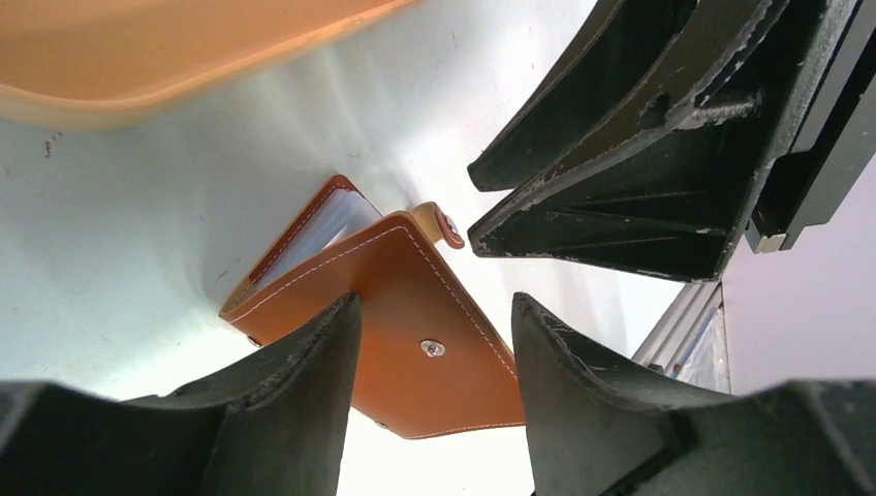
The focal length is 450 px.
Tell me how far the end effector's fingertips are from the card holder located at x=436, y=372. A rough figure will do.

Roughly 3 cm.

